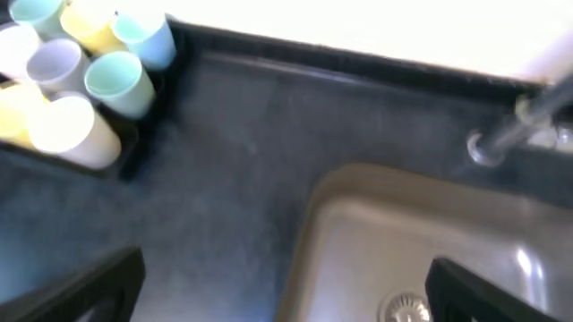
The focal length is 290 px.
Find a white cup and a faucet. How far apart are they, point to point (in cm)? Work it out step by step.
White cup: at (72, 134), depth ≈ 36.1 cm
Faucet: at (492, 143), depth ≈ 38.0 cm
Gap in the image plane ≈ 53.4 cm
Depth gap = 38.0 - 36.1 = 1.9 cm
Distance = √(gap in the image plane² + depth gap²) = √(53.4² + 1.9²) = 53.4 cm
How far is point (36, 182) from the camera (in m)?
0.425
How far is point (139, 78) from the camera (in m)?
0.393
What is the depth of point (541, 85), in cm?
40.9
